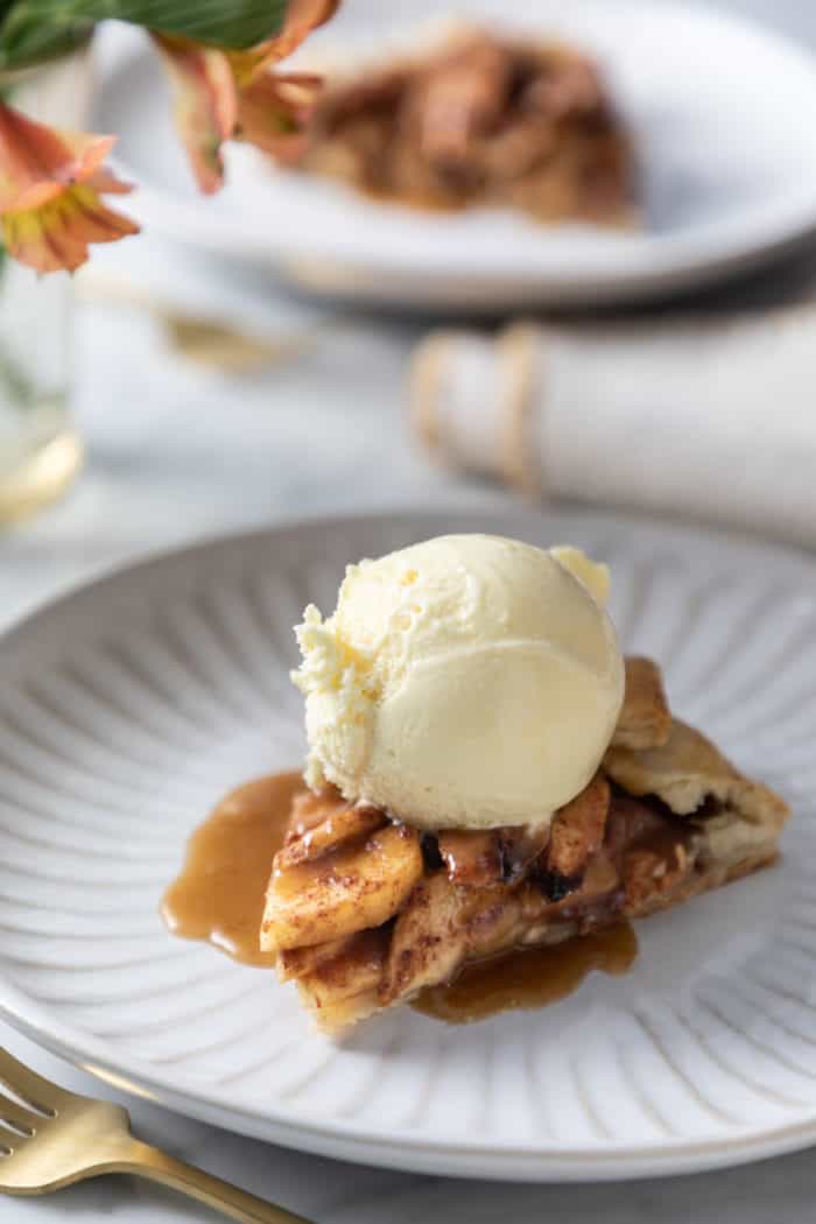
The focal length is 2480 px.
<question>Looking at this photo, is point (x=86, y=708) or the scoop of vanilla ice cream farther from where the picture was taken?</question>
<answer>point (x=86, y=708)</answer>
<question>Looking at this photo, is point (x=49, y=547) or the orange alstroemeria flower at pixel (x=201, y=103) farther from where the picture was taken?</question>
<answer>point (x=49, y=547)</answer>
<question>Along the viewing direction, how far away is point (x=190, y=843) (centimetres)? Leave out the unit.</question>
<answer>53.8</answer>
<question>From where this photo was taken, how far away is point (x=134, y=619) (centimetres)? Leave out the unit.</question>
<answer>61.5</answer>
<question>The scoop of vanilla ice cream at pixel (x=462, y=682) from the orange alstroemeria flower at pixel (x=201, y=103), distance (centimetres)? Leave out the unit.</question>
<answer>14.2</answer>
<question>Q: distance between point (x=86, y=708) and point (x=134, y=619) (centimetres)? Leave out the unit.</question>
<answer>3.6</answer>
